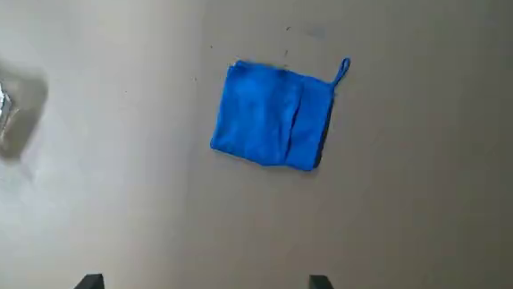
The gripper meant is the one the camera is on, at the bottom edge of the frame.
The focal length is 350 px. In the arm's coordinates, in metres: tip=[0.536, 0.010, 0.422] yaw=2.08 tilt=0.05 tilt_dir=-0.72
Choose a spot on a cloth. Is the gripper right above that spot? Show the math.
Cloth: pixel (273, 115)
Spot straight below the gripper: (234, 157)
Gap right in the picture ≈ 0.063 m
Gap up in the picture ≈ 0.067 m
Picture right, in the arm's axes = (cos(yaw), sin(yaw)) = (cos(2.08), sin(2.08)) = (-0.487, 0.873)
Picture up, in the arm's axes = (-sin(yaw), cos(yaw)) = (-0.873, -0.487)
Move = gap right × picture right + gap up × picture up = 0.063 × (-0.487, 0.873) + 0.067 × (-0.873, -0.487) = (-0.089, 0.022) m
Target = tip + move = (0.536, 0.010) + (-0.089, 0.022) = (0.447, 0.032) m
Distance to move = √((-0.089)² + 0.022²) = 0.092 m
Lined up (within 0.02 m)? 0.092 ≥ 0.02, so no
